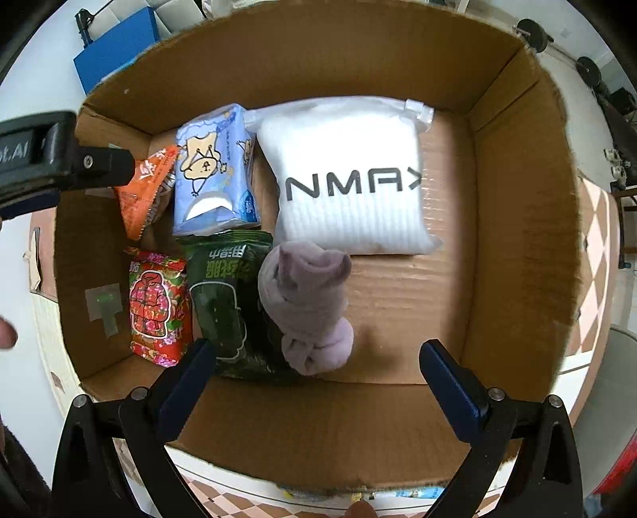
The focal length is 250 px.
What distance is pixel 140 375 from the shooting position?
0.461ft

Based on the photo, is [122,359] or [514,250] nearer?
[514,250]

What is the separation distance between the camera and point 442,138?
0.131m

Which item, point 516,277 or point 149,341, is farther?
point 149,341

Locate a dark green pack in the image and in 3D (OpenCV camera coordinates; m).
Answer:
(223, 303), at (-0.049, 0.018, 0.121)

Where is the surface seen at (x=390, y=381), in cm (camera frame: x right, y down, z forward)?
(4.9, 7.7, 14.9)

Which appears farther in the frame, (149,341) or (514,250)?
(149,341)

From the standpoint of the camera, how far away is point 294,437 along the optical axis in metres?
0.112

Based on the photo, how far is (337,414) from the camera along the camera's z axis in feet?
0.428

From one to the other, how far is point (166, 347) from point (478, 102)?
0.934 ft

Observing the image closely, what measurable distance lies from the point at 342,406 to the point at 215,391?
86mm

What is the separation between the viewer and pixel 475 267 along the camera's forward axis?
14.1 cm

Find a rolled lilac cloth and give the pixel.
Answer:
(306, 303)

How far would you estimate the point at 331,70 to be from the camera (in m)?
0.114

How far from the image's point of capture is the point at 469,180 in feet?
0.434

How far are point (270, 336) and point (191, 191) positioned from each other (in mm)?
94

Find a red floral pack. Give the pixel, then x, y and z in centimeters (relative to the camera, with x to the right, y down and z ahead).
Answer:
(159, 307), at (-11.3, 2.7, 14.8)

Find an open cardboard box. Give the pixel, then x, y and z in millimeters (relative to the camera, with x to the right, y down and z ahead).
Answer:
(513, 223), at (119, -28, 112)

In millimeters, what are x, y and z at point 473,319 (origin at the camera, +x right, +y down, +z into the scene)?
(107, 35, 142)

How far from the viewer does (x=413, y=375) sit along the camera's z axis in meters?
0.147

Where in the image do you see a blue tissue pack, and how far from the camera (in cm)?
(215, 175), 11.8 cm

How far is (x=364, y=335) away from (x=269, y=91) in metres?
0.175

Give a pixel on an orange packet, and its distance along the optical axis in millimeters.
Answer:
(147, 191), 116 millimeters
